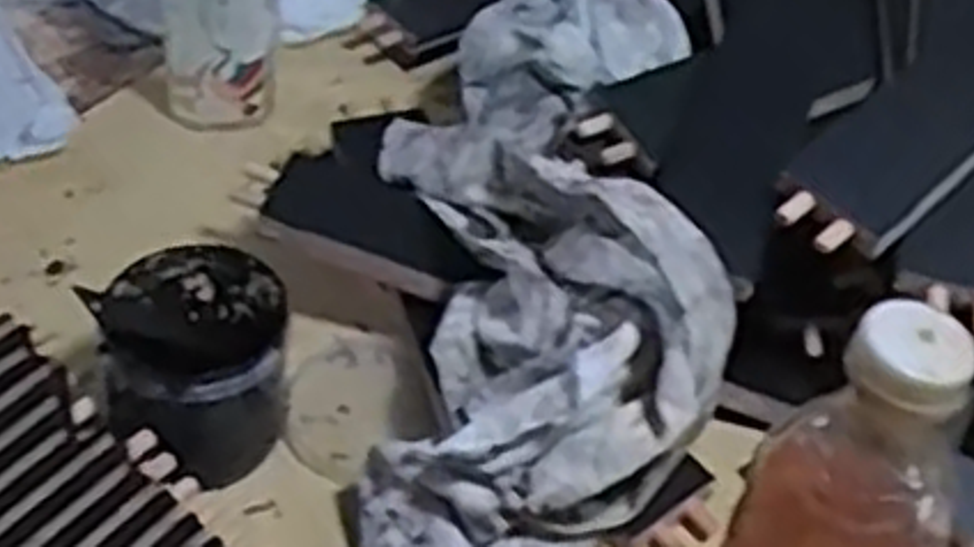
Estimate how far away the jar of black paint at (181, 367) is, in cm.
62.5
